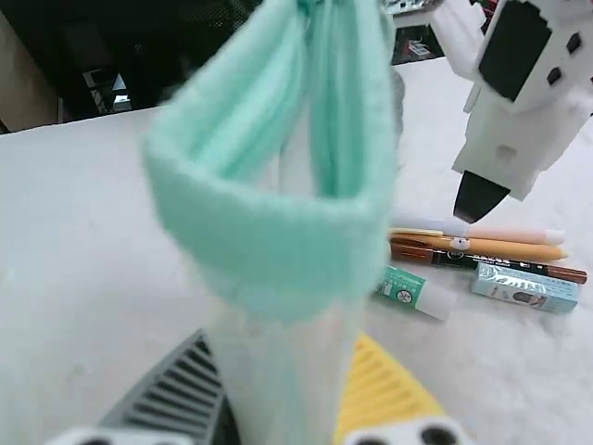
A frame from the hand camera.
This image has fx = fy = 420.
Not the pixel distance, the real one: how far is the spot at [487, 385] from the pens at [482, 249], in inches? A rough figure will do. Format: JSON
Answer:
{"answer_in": 4}
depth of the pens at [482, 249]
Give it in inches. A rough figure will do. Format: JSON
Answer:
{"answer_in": 11}
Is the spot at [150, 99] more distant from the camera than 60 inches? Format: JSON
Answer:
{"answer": false}
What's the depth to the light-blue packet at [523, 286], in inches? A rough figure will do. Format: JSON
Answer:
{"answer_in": 10}
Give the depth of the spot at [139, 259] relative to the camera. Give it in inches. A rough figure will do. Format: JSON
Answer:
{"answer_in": 12}
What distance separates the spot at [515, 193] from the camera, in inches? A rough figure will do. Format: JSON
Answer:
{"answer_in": 9}
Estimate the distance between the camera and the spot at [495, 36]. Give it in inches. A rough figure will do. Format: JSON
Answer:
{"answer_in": 7}
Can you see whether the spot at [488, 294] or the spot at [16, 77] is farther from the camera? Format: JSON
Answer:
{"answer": "spot at [16, 77]"}
